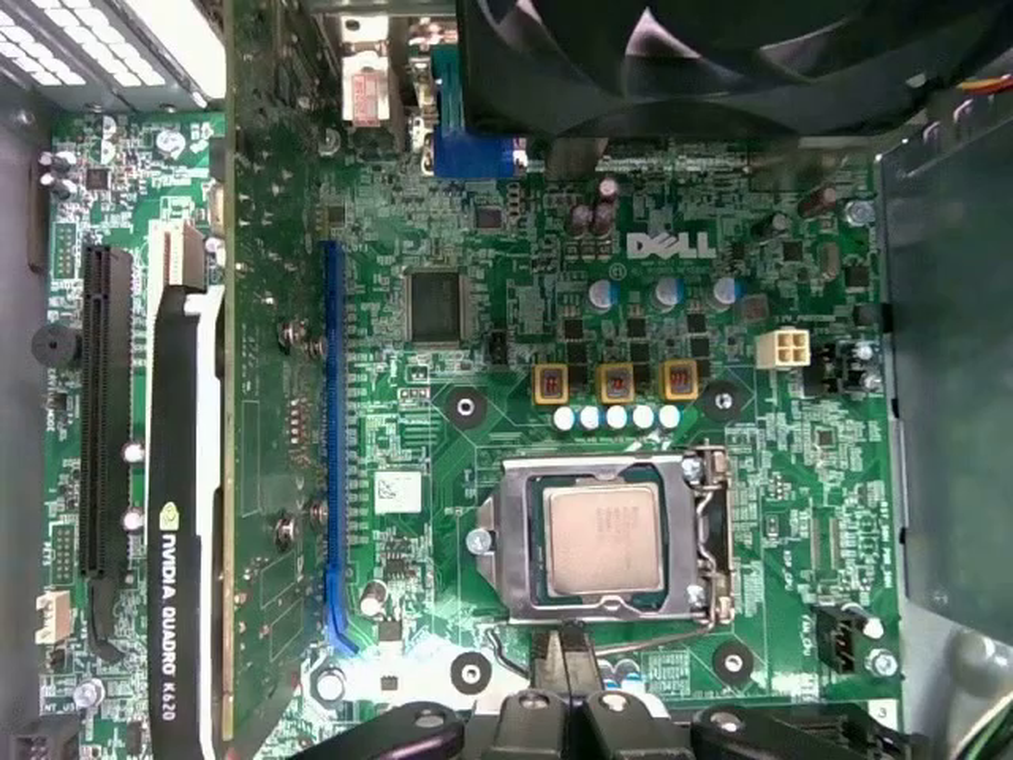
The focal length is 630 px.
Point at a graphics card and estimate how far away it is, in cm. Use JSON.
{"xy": [181, 539], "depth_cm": 10.6}
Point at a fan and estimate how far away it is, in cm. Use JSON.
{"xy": [697, 64], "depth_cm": 12.3}
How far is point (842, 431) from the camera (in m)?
0.184
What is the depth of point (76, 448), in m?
0.174
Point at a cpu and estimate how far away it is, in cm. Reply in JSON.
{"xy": [602, 535], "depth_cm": 17.4}
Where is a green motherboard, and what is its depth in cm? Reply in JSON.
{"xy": [477, 220], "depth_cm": 18.3}
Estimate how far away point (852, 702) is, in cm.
17.9
